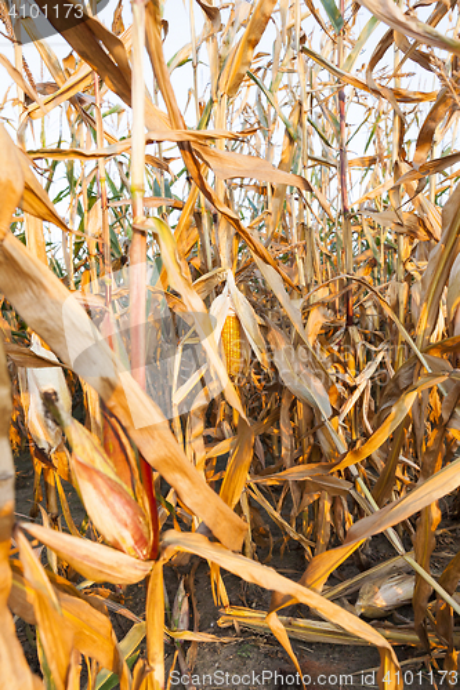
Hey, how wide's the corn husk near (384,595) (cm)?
6.7
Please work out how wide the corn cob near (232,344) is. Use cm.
3.9
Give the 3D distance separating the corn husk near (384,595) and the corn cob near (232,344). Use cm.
61.3
